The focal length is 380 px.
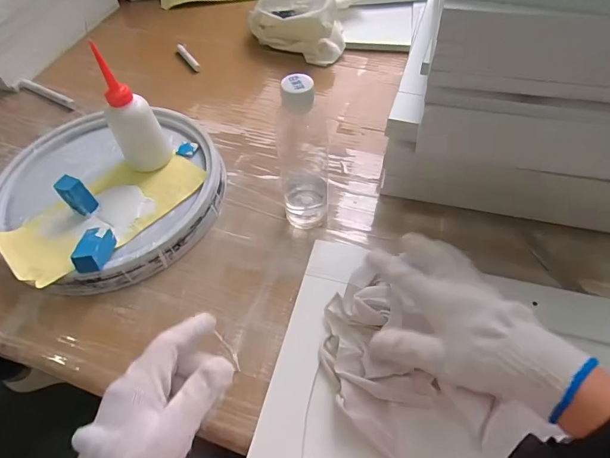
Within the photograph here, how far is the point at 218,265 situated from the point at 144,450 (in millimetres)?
235

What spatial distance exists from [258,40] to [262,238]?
459 millimetres

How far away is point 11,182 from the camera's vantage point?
519 millimetres

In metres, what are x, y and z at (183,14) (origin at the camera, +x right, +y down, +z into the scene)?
(-0.270, -0.478, 0.851)

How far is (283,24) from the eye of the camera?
2.257 feet

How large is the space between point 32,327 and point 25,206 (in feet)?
0.589

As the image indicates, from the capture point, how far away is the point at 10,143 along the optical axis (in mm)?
627

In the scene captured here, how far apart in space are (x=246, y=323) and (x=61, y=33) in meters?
0.730

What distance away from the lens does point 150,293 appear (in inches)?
17.43

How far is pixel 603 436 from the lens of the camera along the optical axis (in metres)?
0.238

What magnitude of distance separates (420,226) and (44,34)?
0.777 m

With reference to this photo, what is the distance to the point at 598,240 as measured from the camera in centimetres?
46.0

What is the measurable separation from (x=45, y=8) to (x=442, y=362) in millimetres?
893

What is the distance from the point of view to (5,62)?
0.664 metres

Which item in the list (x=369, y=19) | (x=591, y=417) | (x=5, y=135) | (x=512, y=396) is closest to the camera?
(x=591, y=417)

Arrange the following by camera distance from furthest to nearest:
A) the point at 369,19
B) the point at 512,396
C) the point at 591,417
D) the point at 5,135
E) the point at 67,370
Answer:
the point at 369,19, the point at 5,135, the point at 67,370, the point at 512,396, the point at 591,417

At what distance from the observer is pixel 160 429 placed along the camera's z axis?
254mm

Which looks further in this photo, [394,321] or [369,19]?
[369,19]

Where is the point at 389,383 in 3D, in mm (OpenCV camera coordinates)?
(79, 144, 357)

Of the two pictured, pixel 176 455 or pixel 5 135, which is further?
pixel 5 135

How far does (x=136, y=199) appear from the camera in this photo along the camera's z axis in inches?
19.68

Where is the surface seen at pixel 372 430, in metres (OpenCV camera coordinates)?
(0.061, 0.180, 0.343)

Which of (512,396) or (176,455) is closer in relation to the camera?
(176,455)
